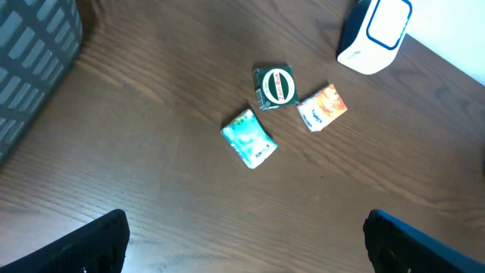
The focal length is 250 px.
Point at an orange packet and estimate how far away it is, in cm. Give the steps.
Position in the image: (322, 108)
Opposite edges: (303, 121), (340, 97)
Size in the image = √((340 − 303)² + (121 − 97)²) = 44 px
Actual size ≈ 7.9 cm
Depth = focal length × actual size ÷ size in the image = 250 × 7.9 ÷ 44 = 44.9 cm
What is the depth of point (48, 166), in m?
0.305
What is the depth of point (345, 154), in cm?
45.5
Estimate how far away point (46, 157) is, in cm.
30.5
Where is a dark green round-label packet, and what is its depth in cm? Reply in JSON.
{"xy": [274, 87], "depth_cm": 39.0}
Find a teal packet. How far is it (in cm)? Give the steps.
Position in the image: (249, 138)
Opposite edges: (234, 118), (265, 158)
Size in the image = √((265 − 234)² + (158 − 118)²) = 51 px
Actual size ≈ 7.7 cm
Depth = focal length × actual size ÷ size in the image = 250 × 7.7 ÷ 51 = 37.7 cm
